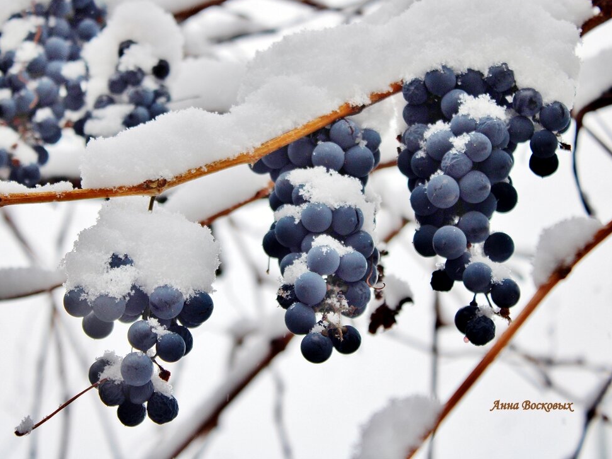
At what distance from the camera does the grape stem located at (60, 408) appear?
A. 150 millimeters B. 319 millimeters

B.

Checking: how far is the bunch of grapes located at (473, 175) from my camera right now?
A. 171 millimeters B. 346 millimeters C. 700 millimeters D. 84 millimeters

B.

Compute the depth of pixel (394, 64) in camera coordinates.
A. 822 millimeters B. 389 millimeters C. 184 millimeters

B.

Estimate how far from the lens pixel (508, 100) is.
A. 377 millimeters B. 721 millimeters C. 103 millimeters D. 197 millimeters

A.

The bunch of grapes located at (473, 175) and the grape stem located at (60, 408): distance?
A. 201 millimeters B. 415 millimeters

A.

From where this photo was taken, how far away is pixel (435, 161)?
A. 209 millimeters B. 360 millimeters

B.

Based on this photo, what's the distance between pixel (435, 161) and pixel (394, 65)?
A. 269 millimeters B. 125 millimeters C. 58 millimeters

C.

